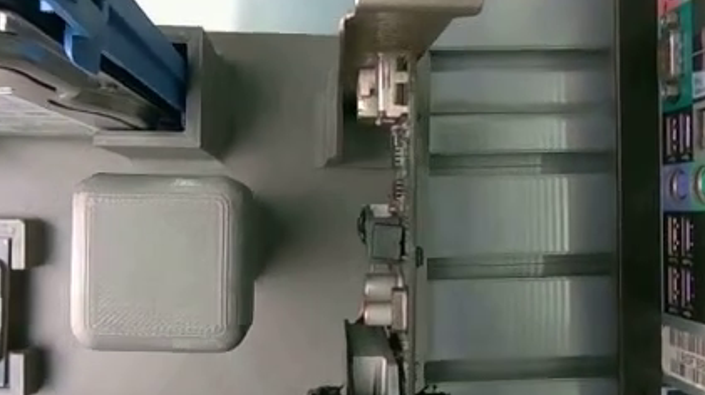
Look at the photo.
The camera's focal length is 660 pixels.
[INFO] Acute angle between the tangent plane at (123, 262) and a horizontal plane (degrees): 5
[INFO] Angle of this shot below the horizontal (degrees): 85
